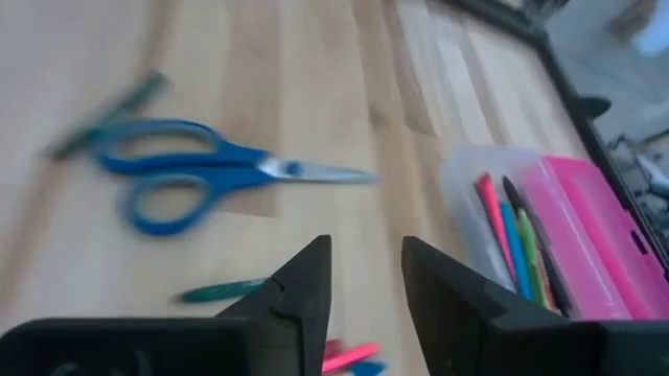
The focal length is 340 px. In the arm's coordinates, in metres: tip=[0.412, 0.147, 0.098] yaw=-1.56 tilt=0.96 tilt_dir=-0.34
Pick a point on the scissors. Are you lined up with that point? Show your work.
Scissors: at (224, 170)
Where the gripper would land if lowered straight down: (266, 308)
Gap right in the picture ≈ -0.039 m
Gap up in the picture ≈ 0.079 m
Picture right, in the arm's axes = (cos(yaw), sin(yaw)) = (cos(-1.56), sin(-1.56)) = (0.011, -1.000)
Picture up, in the arm's axes = (-sin(yaw), cos(yaw)) = (1.000, 0.011)
Move = gap right × picture right + gap up × picture up = -0.039 × (0.011, -1.000) + 0.079 × (1.000, 0.011) = (0.079, 0.040) m
New position = tip + move = (0.412, 0.147) + (0.079, 0.040) = (0.491, 0.187) m
Distance to move = √(0.079² + 0.040²) = 0.089 m
Lined up (within 0.02 m)? 0.089 ≥ 0.02, so no
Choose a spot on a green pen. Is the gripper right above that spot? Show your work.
Green pen: at (224, 291)
Where the gripper would land if lowered straight down: (266, 308)
Gap right in the picture ≈ -0.026 m
Gap up in the picture ≈ 0.005 m
Picture right, in the arm's axes = (cos(yaw), sin(yaw)) = (cos(-1.56), sin(-1.56)) = (0.011, -1.000)
Picture up, in the arm's axes = (-sin(yaw), cos(yaw)) = (1.000, 0.011)
Move = gap right × picture right + gap up × picture up = -0.026 × (0.011, -1.000) + 0.005 × (1.000, 0.011) = (0.005, 0.026) m
New position = tip + move = (0.412, 0.147) + (0.005, 0.026) = (0.417, 0.173) m
Distance to move = √(0.005² + 0.026²) = 0.026 m
Lined up (within 0.02 m)? 0.026 ≥ 0.02, so no
